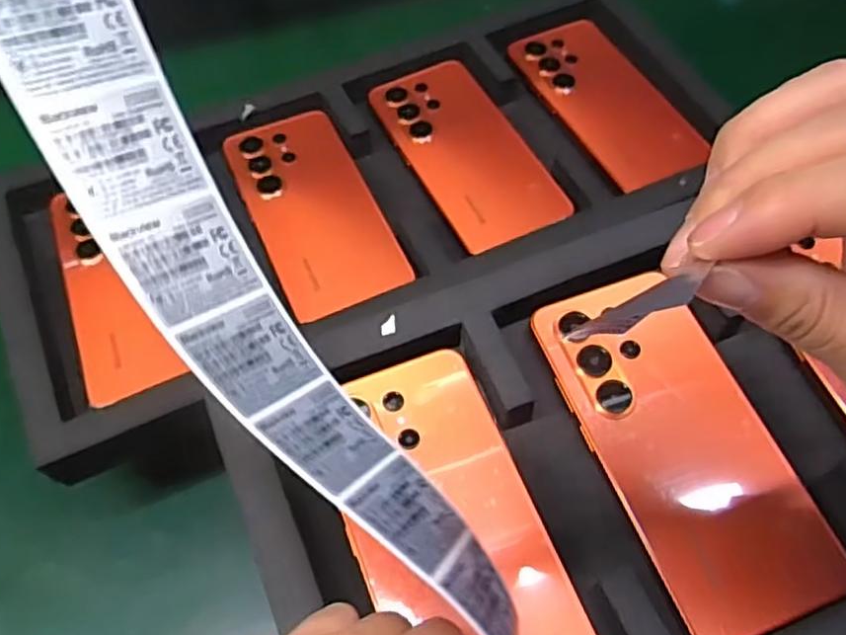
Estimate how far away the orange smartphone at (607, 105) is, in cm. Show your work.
Opposite edges: (547, 30), (672, 176)
Actual size across the line of sight ≈ 13.9 cm
Size in pixels = √((672 − 547)² + (176 − 30)²) = 192 px
Focal length ≈ 670 px
Depth = focal length × actual size ÷ size in pixels = 670 × 13.9 ÷ 192 = 48.5 cm
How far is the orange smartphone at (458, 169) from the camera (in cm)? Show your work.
Opposite edges: (412, 72), (524, 235)
Actual size across the line of sight ≈ 13.5 cm
Size in pixels = √((524 − 412)² + (235 − 72)²) = 198 px
Depth = focal length × actual size ÷ size in pixels = 670 × 13.5 ÷ 198 = 45.7 cm
